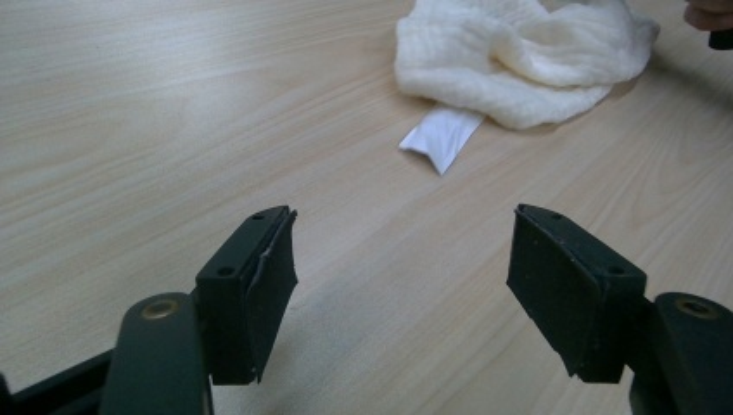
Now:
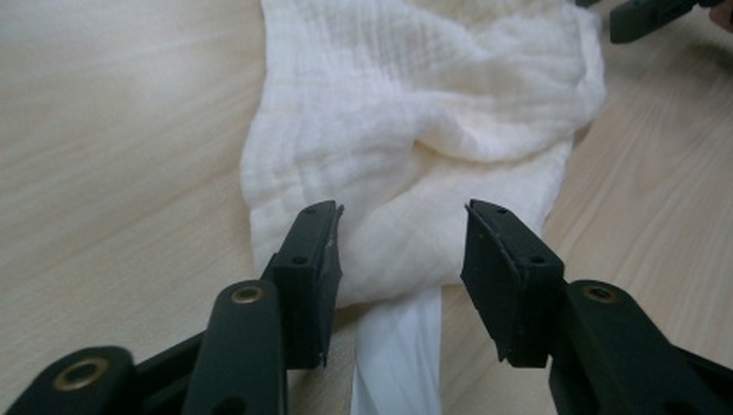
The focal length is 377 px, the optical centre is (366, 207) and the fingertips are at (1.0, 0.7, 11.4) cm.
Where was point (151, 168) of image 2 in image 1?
[198, 179]
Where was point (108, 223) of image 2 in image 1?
[161, 224]
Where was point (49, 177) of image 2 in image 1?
[116, 182]
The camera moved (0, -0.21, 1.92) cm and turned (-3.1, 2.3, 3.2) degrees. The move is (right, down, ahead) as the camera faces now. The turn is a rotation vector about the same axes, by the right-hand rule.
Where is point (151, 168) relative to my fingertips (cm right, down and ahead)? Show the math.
Match in image 1: (198, 179)
Lens distortion: small
Without the rotation = (198, 179) rotated by (3.1, -2.3, -3.2) degrees = (177, 168)
Disparity in x = 177 - 151 = 26 px
Pixels from centre = 177 - 366 = -189 px
Depth = (focal length * move right - pixels from centre * move ahead) / disparity = (377 * 0 - (-189) * 1.92) / 26 = (0 - (-362.88)) / 26 = 362.88 / 26 = 14.0 cm
Right of the camera = (x - centre x) * depth / focal length = (151 - 366) * 14.0 / 377 = -8.0 cm
Down from the camera = (y - centre y) * depth / focal length = (168 - 207) * 14.0 / 377 = -1.4 cm
From the fingertips = (right, down, depth) - fingertips = (-8.0, -1.4, 14.0) - (1.0, 0.7, 11.4) = (-9.0, -2.1, 2.6) cm
Between the fingers? no
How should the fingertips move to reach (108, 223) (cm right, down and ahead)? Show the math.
Match in image 1: (161, 224)
Lens distortion: small
Without the rotation = (161, 224) rotated by (3.1, -2.3, -3.2) degrees = (142, 216)
Disparity in x = 142 - 108 = 34 px
Pixels from centre = 142 - 366 = -224 px
Depth = (focal length * move right - pixels from centre * move ahead) / disparity = (377 * 0 - (-224) * 1.92) / 34 = (0 - (-430.08)) / 34 = 430.08 / 34 = 12.6 cm
Right of the camera ≈ -8.8 cm
Down from the camera ≈ 0.5 cm
From the fingertips = (right, down, depth) - fingertips = (-8.8, 0.5, 12.6) - (1.0, 0.7, 11.4) = (-9.8, -0.2, 1.2) cm
Between the fingers? no
